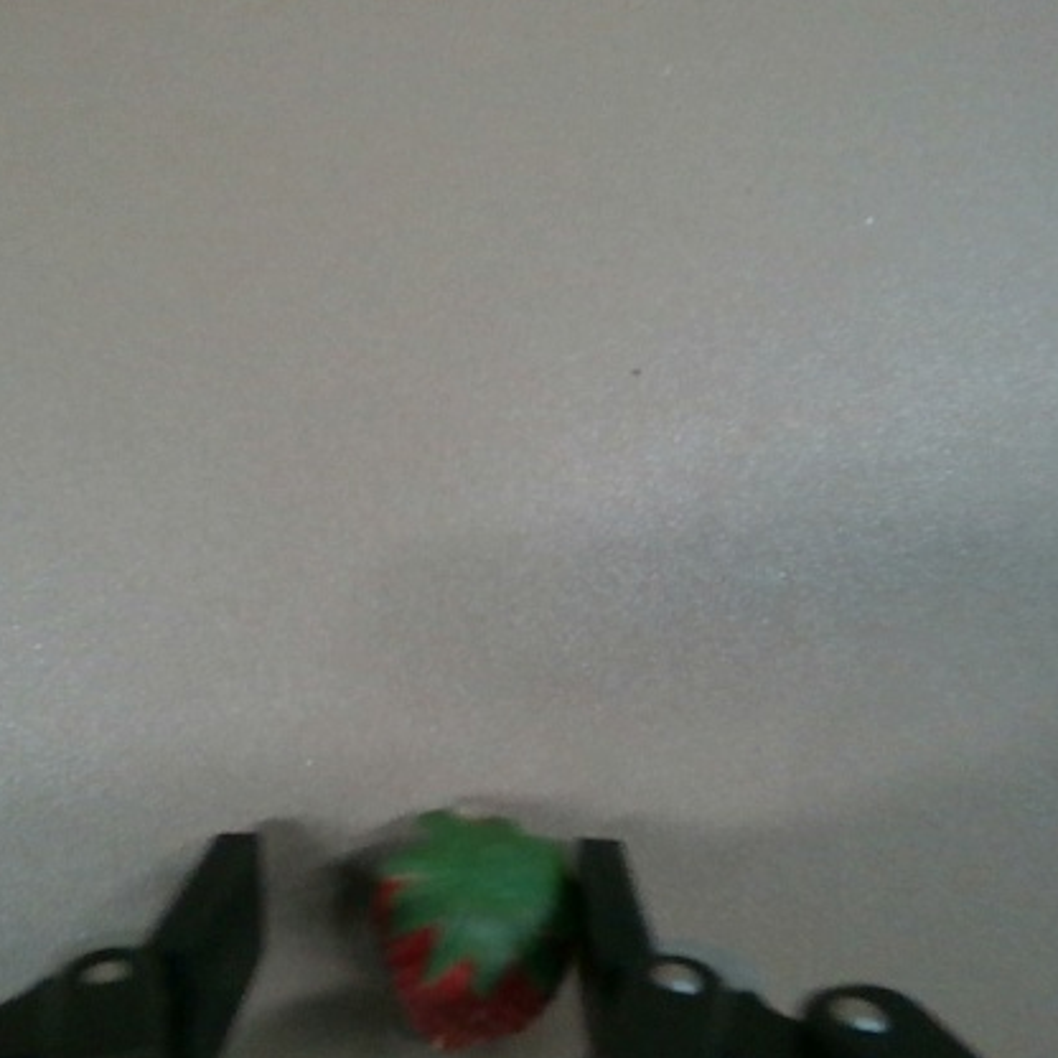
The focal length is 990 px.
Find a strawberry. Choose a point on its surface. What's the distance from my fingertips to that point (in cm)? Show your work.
Where the fingertips would meet: at (416, 925), depth ≈ 16.4 cm
Strawberry: at (474, 899), depth ≈ 13.3 cm
Forward = object depth - fingertip depth = 13.3 - 16.4 = -3.1 cm
Right of the fingertips ≈ 1.0 cm
Down from the fingertips ≈ -1.5 cm
Straight-line distance = √(forward² + right² + down²) = √((-3.1)² + 1.0² + (-1.5)²) = 3.6 cm
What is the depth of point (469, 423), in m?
0.17
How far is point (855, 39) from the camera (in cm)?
18.2
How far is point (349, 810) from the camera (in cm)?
15.9
